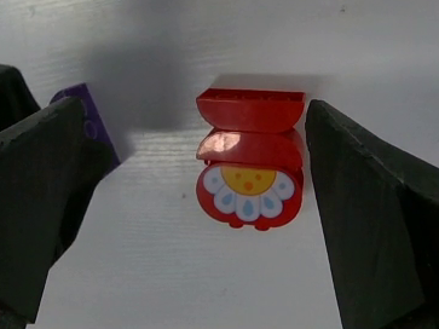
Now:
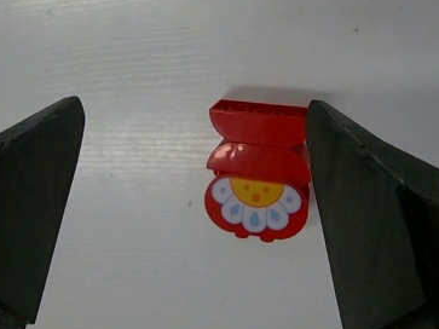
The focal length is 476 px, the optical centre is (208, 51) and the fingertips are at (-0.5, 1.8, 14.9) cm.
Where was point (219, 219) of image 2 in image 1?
[212, 210]
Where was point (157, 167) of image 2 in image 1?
[149, 161]
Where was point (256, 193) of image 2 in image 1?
[248, 181]
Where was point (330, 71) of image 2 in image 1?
[319, 55]
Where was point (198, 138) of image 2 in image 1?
[189, 129]
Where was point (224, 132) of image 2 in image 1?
[213, 121]
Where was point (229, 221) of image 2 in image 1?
[222, 212]
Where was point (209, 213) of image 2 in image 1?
[202, 204]
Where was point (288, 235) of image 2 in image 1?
[282, 222]
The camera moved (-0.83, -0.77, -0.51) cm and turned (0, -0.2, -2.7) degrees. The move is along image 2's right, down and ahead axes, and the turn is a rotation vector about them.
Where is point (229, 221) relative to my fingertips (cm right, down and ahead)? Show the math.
Match in image 1: (222, 212)
Lens distortion: small
Corrected for the turn = (222, 212) rotated by (0, 0.2, 2.7) degrees = (216, 213)
Parallax in x = 216 - 229 = -13 px
Pixels from centre = 216 - 208 = 8 px
Depth = (focal length * move right - pixels from centre * move ahead) / parallax = (476 * (-0.83) - 8 * (-0.51)) / (-13) = (-395.08 - (-4.08)) / (-13) = -391 / (-13) = 30.1 cm
Right of the camera = (x - centre x) * depth / focal length = (229 - 208) * 30.1 / 476 = 1.3 cm
Down from the camera = (y - centre y) * depth / focal length = (221 - 51) * 30.1 / 476 = 10.8 cm
Offset = (right, down, depth) - fingertips = (1.3, 10.8, 30.1) - (-0.5, 1.8, 14.9) = (1.8, 9.0, 15.2) cm
If I closed now, would that point be between the fingertips? no
